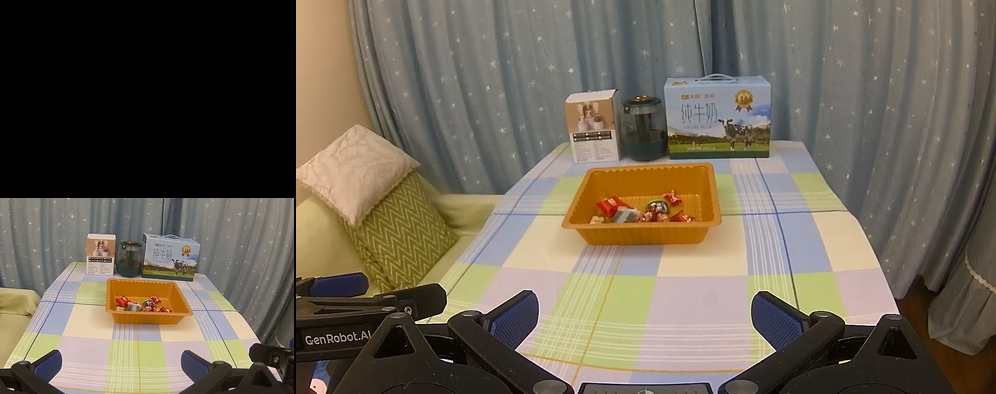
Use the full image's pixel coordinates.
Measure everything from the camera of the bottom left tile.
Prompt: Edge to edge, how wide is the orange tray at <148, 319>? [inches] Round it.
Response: 11 in

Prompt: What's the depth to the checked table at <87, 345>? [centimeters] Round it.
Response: 50 cm

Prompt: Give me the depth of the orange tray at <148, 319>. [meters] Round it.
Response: 0.57 m

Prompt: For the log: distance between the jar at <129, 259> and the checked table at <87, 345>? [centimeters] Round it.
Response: 51 cm

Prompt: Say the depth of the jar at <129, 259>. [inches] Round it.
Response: 33 in

